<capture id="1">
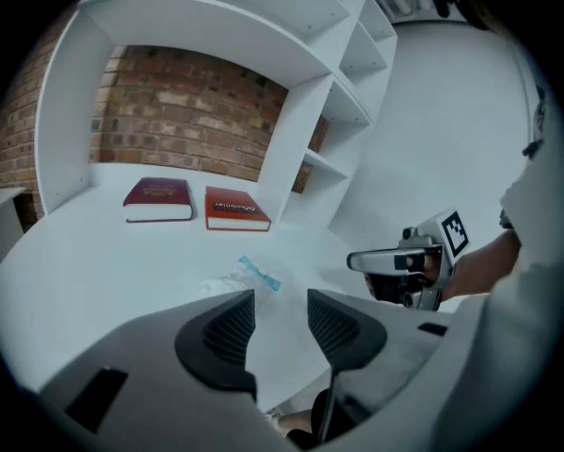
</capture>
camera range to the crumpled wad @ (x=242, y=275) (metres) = 0.19
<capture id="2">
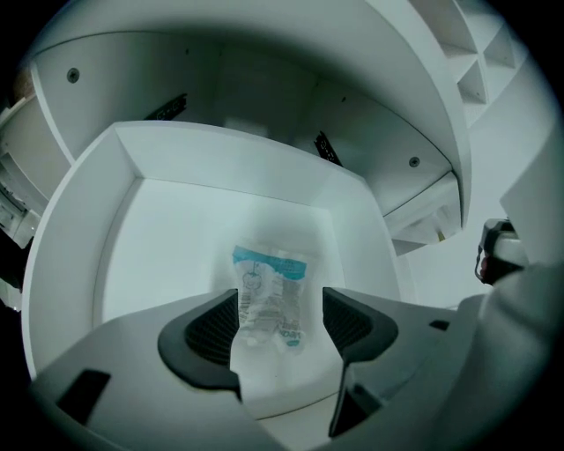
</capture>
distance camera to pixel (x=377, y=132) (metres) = 0.16
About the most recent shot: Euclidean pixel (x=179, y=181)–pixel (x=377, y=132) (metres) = 0.30
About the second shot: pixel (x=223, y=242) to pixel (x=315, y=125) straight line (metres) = 0.38
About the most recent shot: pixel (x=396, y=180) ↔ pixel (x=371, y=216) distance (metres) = 0.06
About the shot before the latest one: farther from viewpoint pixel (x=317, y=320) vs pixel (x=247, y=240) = pixel (x=247, y=240)
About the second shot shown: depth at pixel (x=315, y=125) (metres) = 0.32
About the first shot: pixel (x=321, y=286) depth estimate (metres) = 0.26
